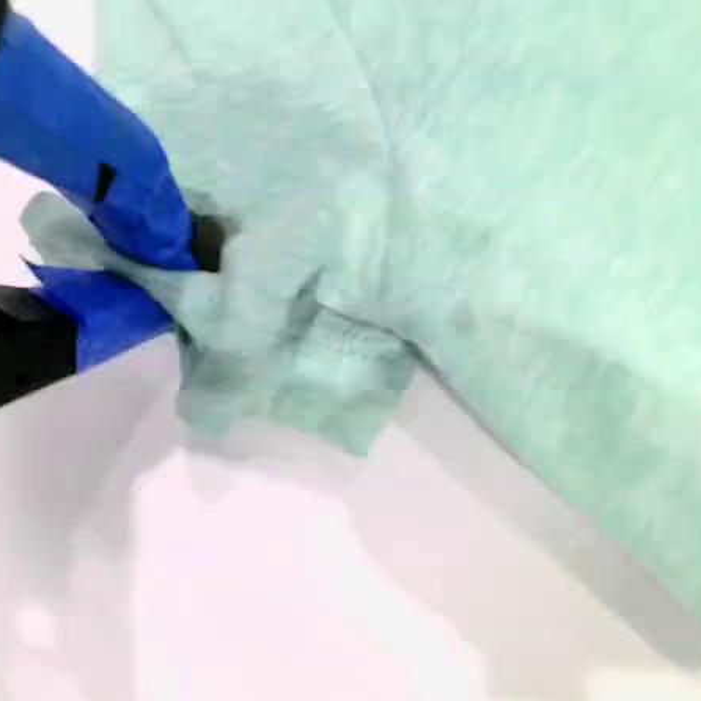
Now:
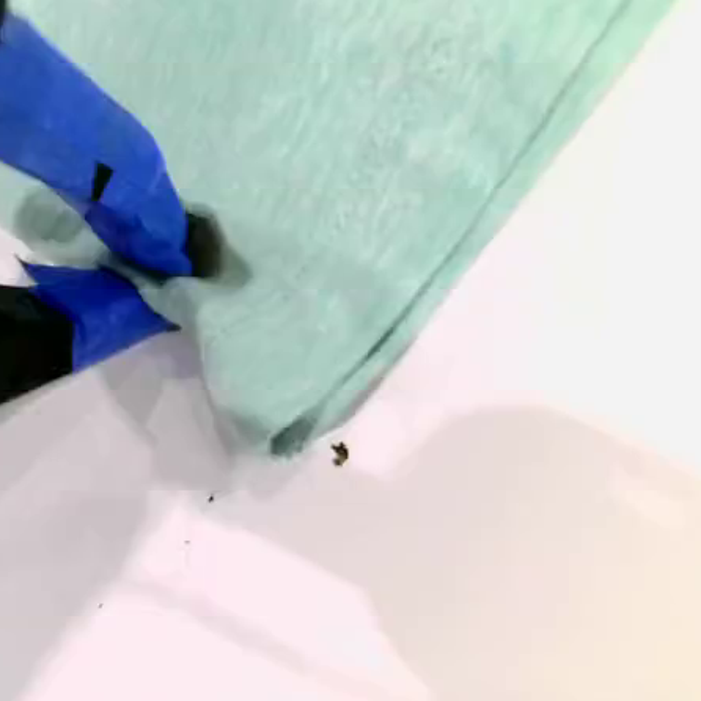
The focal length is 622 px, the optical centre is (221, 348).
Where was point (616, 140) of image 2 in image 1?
out of view
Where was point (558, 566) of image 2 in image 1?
out of view
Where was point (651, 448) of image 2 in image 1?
out of view
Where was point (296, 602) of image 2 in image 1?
out of view
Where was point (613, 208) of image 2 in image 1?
out of view
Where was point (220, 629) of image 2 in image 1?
out of view
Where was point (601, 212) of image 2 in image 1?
out of view
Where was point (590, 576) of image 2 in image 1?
out of view
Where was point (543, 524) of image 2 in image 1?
out of view
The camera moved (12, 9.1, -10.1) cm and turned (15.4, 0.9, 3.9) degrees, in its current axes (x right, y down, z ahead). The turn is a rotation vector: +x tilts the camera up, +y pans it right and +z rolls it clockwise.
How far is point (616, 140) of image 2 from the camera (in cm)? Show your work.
In image 1: out of view, so can't triangulate
Depth by eye ≈ 7.2 cm
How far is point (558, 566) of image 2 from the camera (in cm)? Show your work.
In image 1: out of view, so can't triangulate
Depth by eye ≈ 7.2 cm
